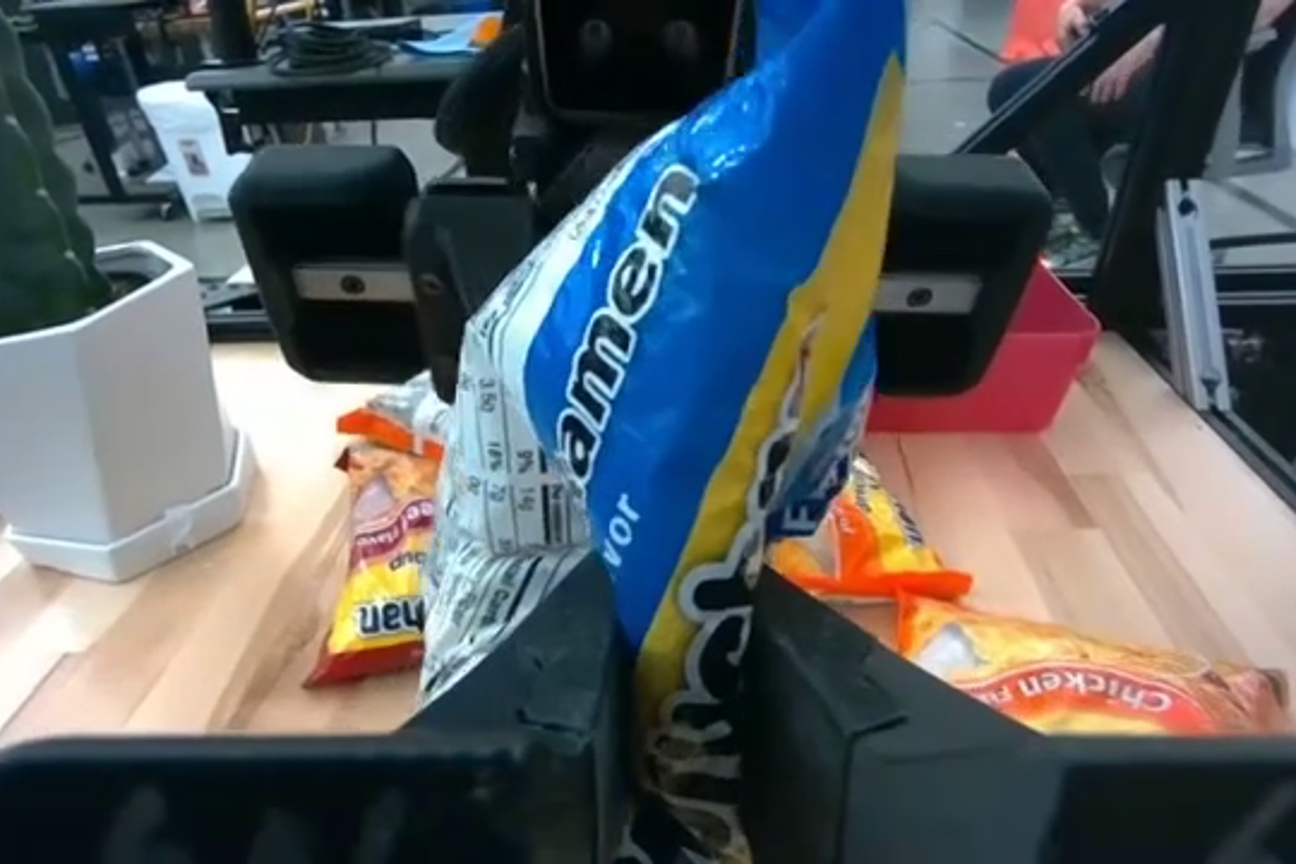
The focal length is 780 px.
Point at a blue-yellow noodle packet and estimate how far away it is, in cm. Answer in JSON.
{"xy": [673, 332], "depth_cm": 7.4}
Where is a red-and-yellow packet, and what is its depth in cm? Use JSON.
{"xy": [1078, 685], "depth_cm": 26.9}
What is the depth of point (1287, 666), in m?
0.310
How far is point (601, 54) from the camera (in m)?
0.176
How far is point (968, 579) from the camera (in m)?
0.347
